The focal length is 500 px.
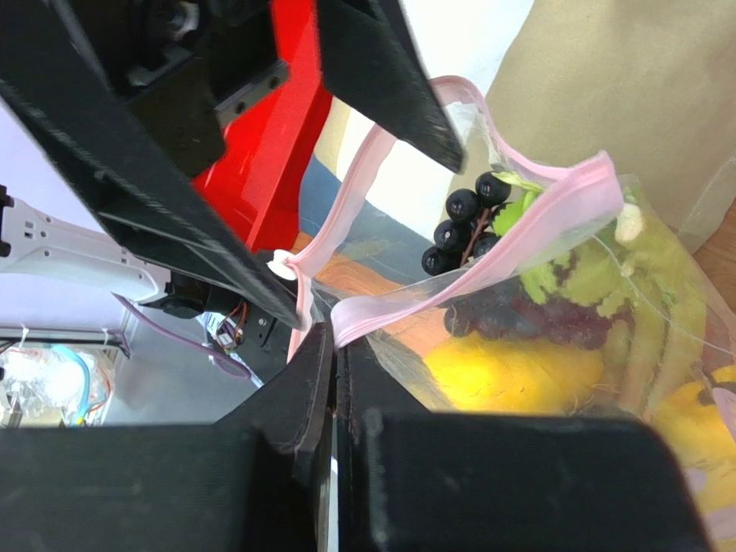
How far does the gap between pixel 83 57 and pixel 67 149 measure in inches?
1.10

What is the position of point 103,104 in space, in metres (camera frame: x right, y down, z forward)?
(-0.068, -0.044, 0.122)

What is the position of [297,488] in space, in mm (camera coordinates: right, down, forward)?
(-7, 22, 51)

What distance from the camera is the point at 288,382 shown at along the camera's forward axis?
97 millimetres

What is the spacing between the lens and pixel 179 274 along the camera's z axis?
0.607m

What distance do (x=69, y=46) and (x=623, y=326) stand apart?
28.4 centimetres

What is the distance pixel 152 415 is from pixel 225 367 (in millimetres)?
228

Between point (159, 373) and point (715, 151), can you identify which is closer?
point (715, 151)

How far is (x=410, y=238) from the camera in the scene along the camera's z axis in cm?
37.8

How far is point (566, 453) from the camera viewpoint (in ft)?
0.110

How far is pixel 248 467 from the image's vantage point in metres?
0.037

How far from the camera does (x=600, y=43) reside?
0.281m

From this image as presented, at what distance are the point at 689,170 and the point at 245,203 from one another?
0.580 metres

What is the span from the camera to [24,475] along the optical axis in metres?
0.031

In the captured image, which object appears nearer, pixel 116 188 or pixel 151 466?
pixel 151 466

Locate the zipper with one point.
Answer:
(541, 207)

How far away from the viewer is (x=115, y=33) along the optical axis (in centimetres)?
14.4

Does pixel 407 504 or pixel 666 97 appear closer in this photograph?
pixel 407 504
